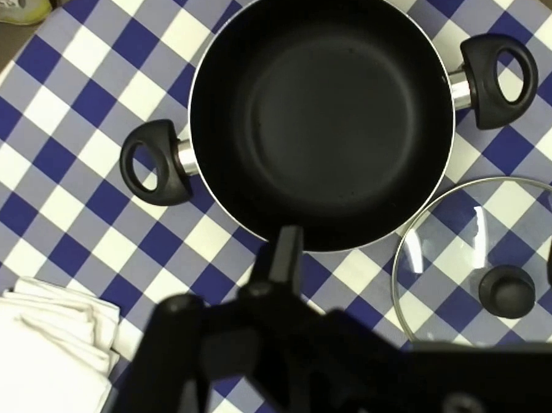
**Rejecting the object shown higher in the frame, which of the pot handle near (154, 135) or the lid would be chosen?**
the lid

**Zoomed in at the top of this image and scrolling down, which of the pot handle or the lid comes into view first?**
the pot handle

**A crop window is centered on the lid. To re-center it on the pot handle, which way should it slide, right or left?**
left

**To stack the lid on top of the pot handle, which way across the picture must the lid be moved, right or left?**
left

